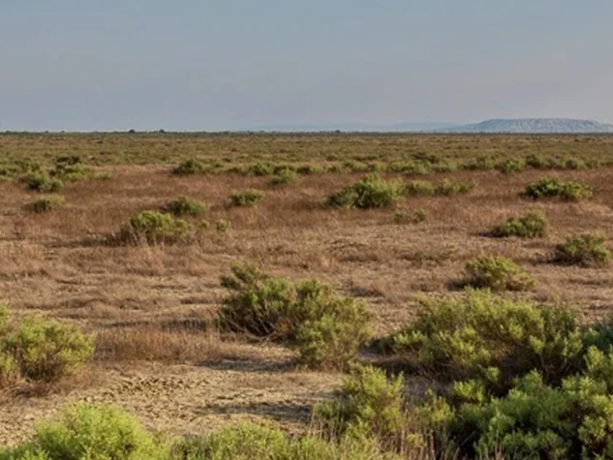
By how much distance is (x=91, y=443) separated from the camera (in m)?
3.73

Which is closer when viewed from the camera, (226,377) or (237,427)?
(237,427)

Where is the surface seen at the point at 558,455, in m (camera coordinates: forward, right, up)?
(4.23, 1.27, -1.14)

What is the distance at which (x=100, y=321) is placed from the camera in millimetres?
9237

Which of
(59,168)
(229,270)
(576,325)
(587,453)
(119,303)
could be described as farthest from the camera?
(59,168)

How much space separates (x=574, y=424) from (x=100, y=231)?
1366cm

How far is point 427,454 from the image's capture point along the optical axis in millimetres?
4561

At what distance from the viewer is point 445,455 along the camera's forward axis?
4.46 metres

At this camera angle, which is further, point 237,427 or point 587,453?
point 237,427

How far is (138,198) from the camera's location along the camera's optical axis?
24411mm

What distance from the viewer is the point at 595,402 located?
425 cm

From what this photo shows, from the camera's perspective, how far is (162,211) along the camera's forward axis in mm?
20281

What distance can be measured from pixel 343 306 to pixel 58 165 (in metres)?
34.7

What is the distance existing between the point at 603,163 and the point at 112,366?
36.4 m

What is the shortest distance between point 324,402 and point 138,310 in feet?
15.0

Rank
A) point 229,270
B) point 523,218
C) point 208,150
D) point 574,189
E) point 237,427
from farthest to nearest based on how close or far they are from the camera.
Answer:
point 208,150 > point 574,189 > point 523,218 > point 229,270 > point 237,427

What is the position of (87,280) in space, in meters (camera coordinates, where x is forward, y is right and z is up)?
(11.89, -2.90, -0.67)

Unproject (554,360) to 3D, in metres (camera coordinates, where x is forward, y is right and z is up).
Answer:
(5.73, 1.69, -0.90)

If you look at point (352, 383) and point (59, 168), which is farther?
point (59, 168)

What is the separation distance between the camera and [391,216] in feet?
62.0

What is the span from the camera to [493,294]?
9.79 m

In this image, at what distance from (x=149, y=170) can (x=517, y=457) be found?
3520 cm

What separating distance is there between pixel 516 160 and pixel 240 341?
32406 millimetres
